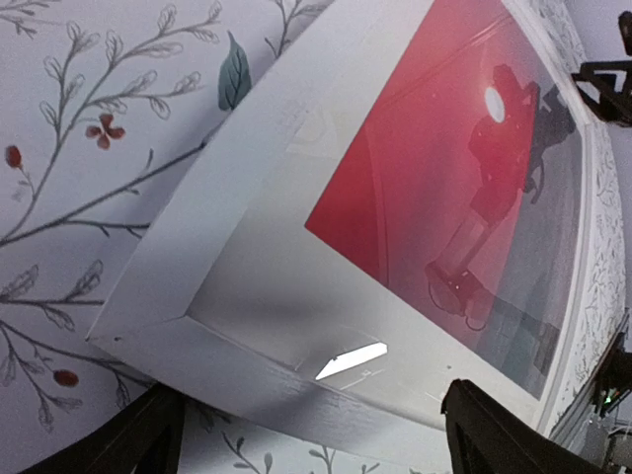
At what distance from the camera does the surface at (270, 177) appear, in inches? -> 4.4 inches
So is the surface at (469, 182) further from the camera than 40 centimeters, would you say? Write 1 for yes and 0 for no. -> 0
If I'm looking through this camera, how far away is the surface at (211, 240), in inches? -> 3.7 inches
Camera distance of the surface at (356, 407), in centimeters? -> 11.5 centimeters
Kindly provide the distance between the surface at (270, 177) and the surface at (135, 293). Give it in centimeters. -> 5.7 centimeters
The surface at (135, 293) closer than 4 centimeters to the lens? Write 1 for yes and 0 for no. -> 0
